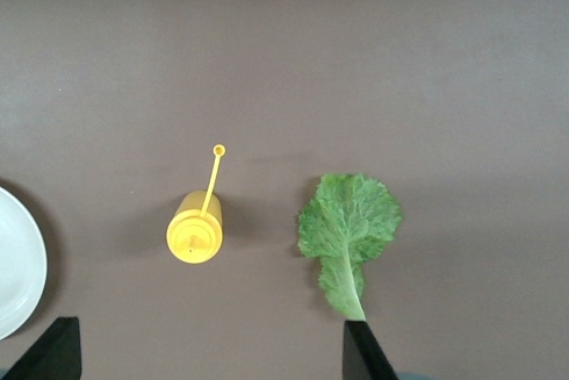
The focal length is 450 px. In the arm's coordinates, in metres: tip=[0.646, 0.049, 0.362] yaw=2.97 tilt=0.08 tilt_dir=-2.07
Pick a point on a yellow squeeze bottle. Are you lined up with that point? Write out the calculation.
Yellow squeeze bottle: pixel (194, 229)
Spot straight below the gripper: (226, 204)
Gap right in the picture: about -0.025 m
Gap up in the picture: about 0.000 m
Picture right, in the arm's axes = (cos(yaw), sin(yaw)) = (cos(2.97), sin(2.97)) = (-0.985, 0.171)
Picture up, in the arm's axes = (-sin(yaw), cos(yaw)) = (-0.171, -0.985)
Move = gap right * picture right + gap up * picture up = -0.025 * (-0.985, 0.171) + 0.000 * (-0.171, -0.985) = (0.025, -0.004) m
Goal = tip + move = (0.646, 0.049) + (0.025, -0.004) = (0.671, 0.045) m
Distance to move = sqrt(0.025^2 + (-0.004)^2) = 0.025 m
Lined up (within 0.02 m)? 0.025 >= 0.02, so no
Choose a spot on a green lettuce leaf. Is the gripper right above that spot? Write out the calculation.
Green lettuce leaf: pixel (352, 217)
Spot straight below the gripper: (226, 204)
Gap right in the picture: about 0.144 m
Gap up in the picture: about -0.016 m
Picture right, in the arm's axes = (cos(yaw), sin(yaw)) = (cos(2.97), sin(2.97)) = (-0.985, 0.171)
Picture up, in the arm's axes = (-sin(yaw), cos(yaw)) = (-0.171, -0.985)
Move = gap right * picture right + gap up * picture up = 0.144 * (-0.985, 0.171) + (-0.016) * (-0.171, -0.985) = (-0.139, 0.040) m
Goal = tip + move = (0.646, 0.049) + (-0.139, 0.040) = (0.507, 0.089) m
Distance to move = sqrt((-0.139)^2 + 0.040^2) = 0.145 m
Lined up (within 0.02 m)? 0.145 >= 0.02, so no
